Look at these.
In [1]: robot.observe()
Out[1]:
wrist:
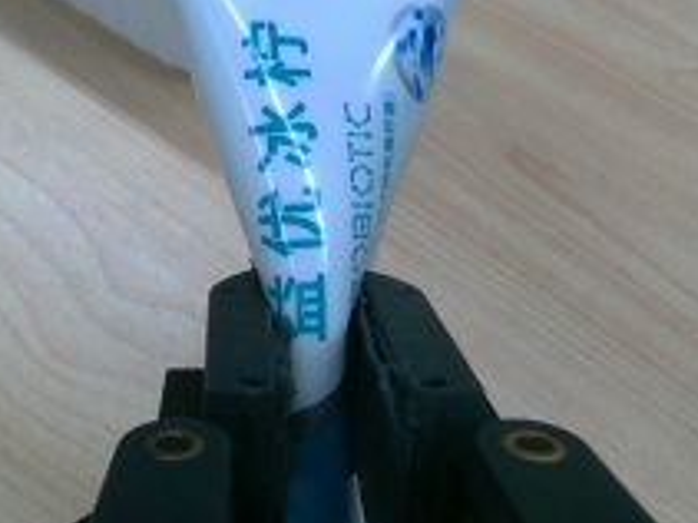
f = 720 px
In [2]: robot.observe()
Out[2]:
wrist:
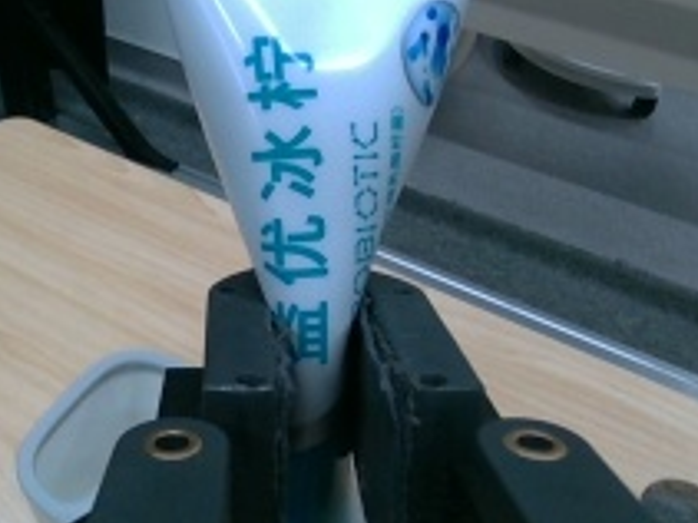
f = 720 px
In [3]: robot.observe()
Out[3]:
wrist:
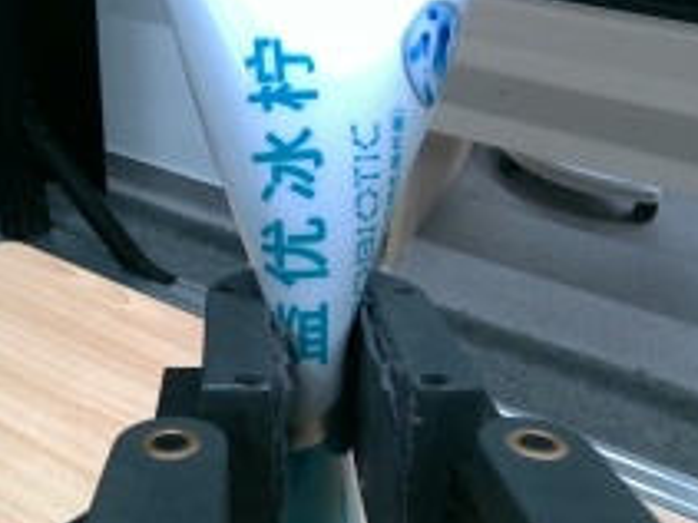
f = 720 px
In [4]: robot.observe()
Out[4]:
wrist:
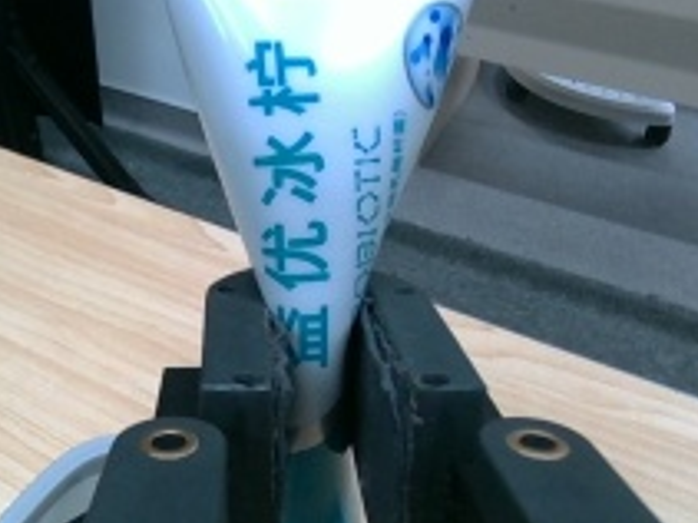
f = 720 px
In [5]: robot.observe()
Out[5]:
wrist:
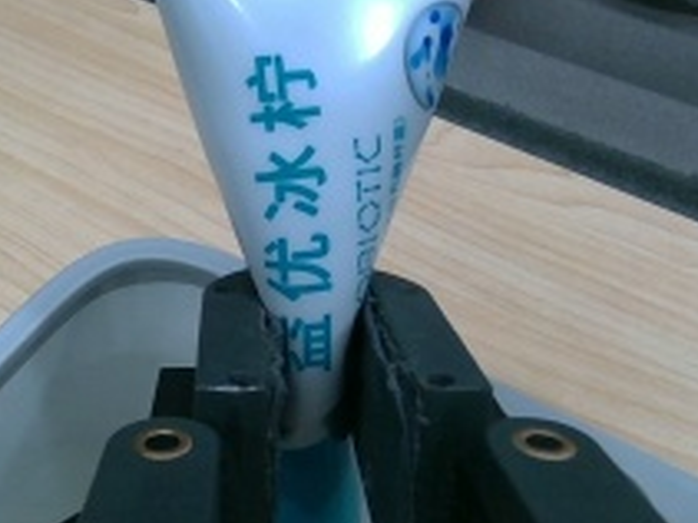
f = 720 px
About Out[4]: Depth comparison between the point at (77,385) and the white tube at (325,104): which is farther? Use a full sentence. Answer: Comparing the point at (77,385) with the white tube at (325,104), the object at greater depth is the point at (77,385).
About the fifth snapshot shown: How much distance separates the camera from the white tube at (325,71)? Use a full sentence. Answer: The scene depth at the white tube at (325,71) is 79 mm.
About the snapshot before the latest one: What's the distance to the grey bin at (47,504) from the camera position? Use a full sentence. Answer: Looking through the camera, the grey bin at (47,504) is about 167 mm away.
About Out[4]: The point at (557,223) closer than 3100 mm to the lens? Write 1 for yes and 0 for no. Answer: 1
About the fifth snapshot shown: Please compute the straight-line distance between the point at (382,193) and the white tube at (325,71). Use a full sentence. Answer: Going straight from the point at (382,193) to the white tube at (325,71) covers 16 mm.
